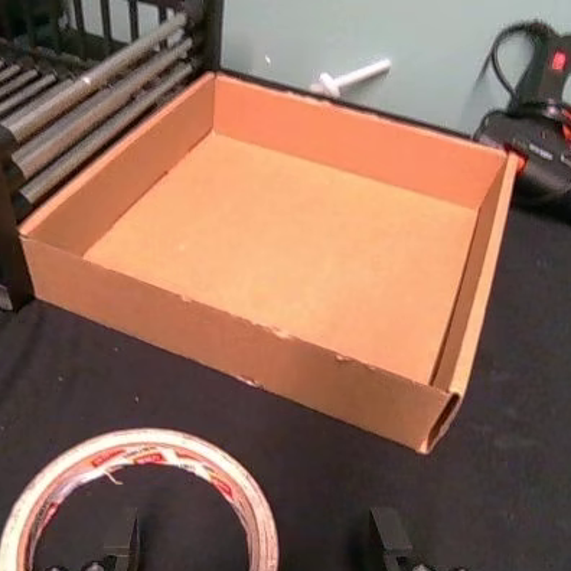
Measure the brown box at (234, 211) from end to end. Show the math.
True size ≈ 20.1 cm
Edges: (100, 158), (483, 310)
Size in pixels = √((483 − 100)² + (310 − 158)²) = 412 px
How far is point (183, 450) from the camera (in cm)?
22.1
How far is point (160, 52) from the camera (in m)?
0.332
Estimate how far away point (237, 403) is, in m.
0.244
